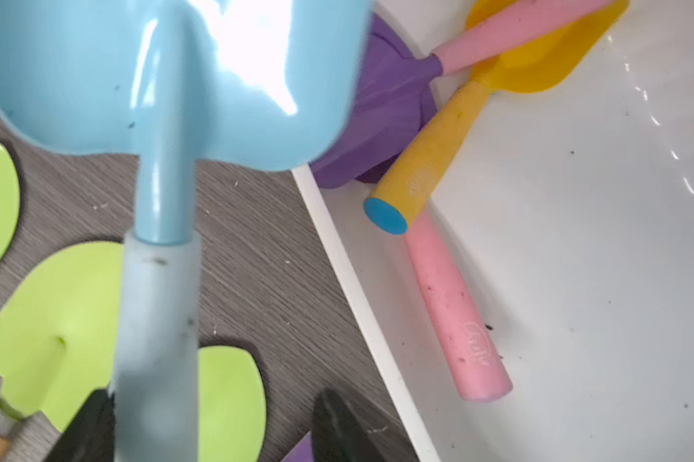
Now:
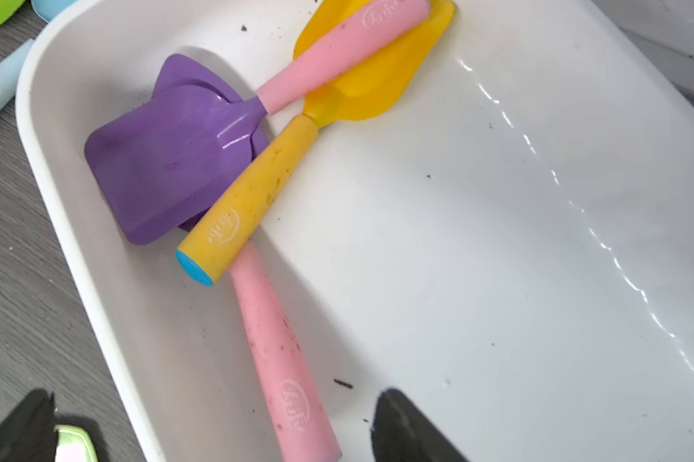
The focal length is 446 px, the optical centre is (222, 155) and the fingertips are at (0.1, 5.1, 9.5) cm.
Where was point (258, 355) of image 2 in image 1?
[436, 298]
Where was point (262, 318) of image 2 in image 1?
[442, 266]
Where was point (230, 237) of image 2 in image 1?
[426, 191]
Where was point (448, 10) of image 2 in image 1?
out of view
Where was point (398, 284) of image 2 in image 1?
[539, 247]
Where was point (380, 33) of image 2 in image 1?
[566, 13]
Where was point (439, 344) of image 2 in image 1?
[567, 300]
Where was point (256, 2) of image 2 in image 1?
out of view
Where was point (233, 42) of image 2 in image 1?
out of view
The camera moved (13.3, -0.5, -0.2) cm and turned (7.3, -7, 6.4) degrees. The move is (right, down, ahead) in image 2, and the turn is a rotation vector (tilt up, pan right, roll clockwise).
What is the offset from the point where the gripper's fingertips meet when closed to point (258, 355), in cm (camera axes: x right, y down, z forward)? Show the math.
Same point in image 1: (436, 298)
Lens distortion: small
Corrected for the turn = (436, 298) rotated by (-7.3, 7, -6.4) degrees = (541, 345)
Parallax in x = 541 - 258 = 283 px
Pixels from centre = 541 - 222 = 319 px
Depth = (focal length * move right - pixels from centre * move ahead) / parallax = (446 * 13.3 - 319 * (-0.2)) / 283 = (5931.8 - (-63.8)) / 283 = 5995.6 / 283 = 21.2 cm
Right of the camera ≈ 1.7 cm
Down from the camera ≈ 8.9 cm
From the fingertips = (right, down, depth) - fingertips = (1.7, 8.9, 21.2) - (0.1, 5.1, 9.5) = (1.6, 3.8, 11.7) cm
Would the fingertips close on that exact spot? no
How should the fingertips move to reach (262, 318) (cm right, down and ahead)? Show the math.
Same point in image 1: (442, 266)
Lens distortion: small
Corrected for the turn = (442, 266) rotated by (-7.3, 7, -6.4) degrees = (541, 308)
Parallax in x = 541 - 262 = 279 px
Pixels from centre = 541 - 222 = 319 px
Depth = (focal length * move right - pixels from centre * move ahead) / parallax = (446 * 13.3 - 319 * (-0.2)) / 279 = (5931.8 - (-63.8)) / 279 = 5995.6 / 279 = 21.5 cm
Right of the camera ≈ 2.0 cm
Down from the camera ≈ 7.3 cm
From the fingertips = (right, down, depth) - fingertips = (2.0, 7.3, 21.5) - (0.1, 5.1, 9.5) = (1.9, 2.2, 12.0) cm
Would the fingertips close on that exact spot? no
